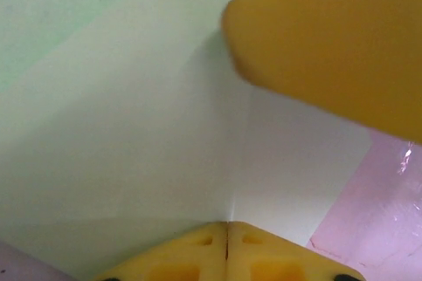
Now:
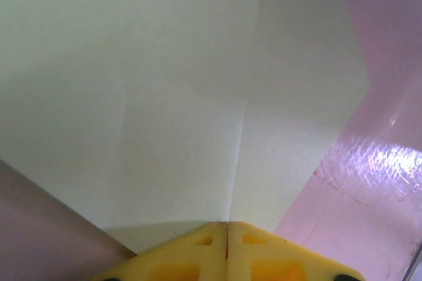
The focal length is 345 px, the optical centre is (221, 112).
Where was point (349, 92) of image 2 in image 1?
[345, 162]
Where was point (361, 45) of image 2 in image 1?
hidden
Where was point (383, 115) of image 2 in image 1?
[384, 176]
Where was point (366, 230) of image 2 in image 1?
out of view
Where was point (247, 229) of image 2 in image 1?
on the gripper
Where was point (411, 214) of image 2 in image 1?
out of view
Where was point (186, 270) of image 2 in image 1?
on the gripper
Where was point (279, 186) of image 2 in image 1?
hidden
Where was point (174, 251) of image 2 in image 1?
on the gripper
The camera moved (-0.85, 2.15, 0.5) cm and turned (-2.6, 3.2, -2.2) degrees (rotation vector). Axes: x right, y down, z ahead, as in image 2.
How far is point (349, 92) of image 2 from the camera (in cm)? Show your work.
Match in image 1: (345, 162)
Lens distortion: small
Corrected for the turn = (345, 162) rotated by (2.6, -3.2, 2.2) degrees = (321, 150)
Disparity in y = 150 - 92 = 58 px
Pixels from centre = 150 - 112 = 38 px
Depth = (focal length · move down - pixels from centre · move ahead) / disparity = (345 · 2.15 - 38 · 0.5) / 58 = (741.75 - 19) / 58 = 722.75 / 58 = 12.5 cm
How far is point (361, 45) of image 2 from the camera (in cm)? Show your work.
Match in image 1: hidden, so can't triangulate
Depth by eye ≈ 12.6 cm
